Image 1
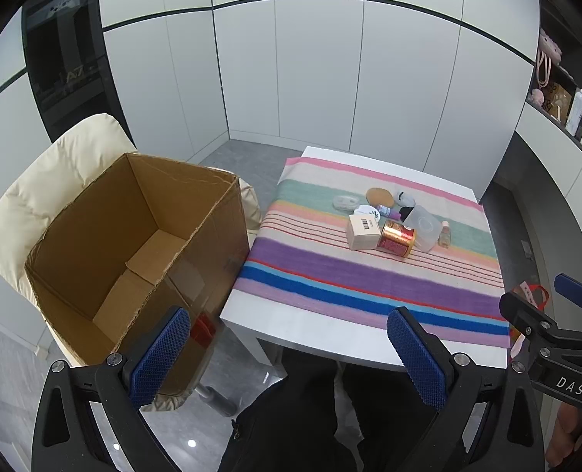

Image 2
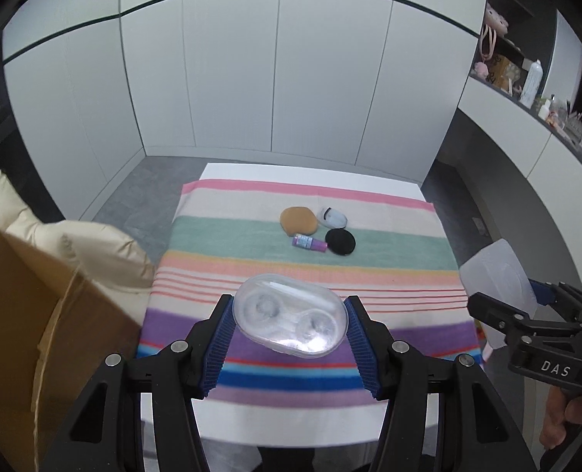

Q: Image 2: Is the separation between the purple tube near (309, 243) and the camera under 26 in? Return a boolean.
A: True
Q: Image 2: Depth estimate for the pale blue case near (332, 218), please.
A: It's about 16.6 in away.
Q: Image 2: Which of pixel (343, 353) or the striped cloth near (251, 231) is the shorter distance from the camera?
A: Going with pixel (343, 353).
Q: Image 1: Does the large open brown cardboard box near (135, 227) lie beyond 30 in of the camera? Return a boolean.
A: False
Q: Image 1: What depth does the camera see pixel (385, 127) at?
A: Close to 45.5 in.
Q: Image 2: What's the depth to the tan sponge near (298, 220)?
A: 16.3 in.
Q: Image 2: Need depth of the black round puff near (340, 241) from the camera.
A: Roughly 15.6 in from the viewpoint.
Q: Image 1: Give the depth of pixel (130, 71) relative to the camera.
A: About 27.1 in.
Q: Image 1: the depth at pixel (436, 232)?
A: Roughly 17.0 in.
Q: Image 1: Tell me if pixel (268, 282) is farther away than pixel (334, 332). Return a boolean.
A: True
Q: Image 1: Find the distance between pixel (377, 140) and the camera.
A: Maybe 48.9 in.
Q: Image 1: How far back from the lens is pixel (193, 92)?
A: 42.9 in or so.
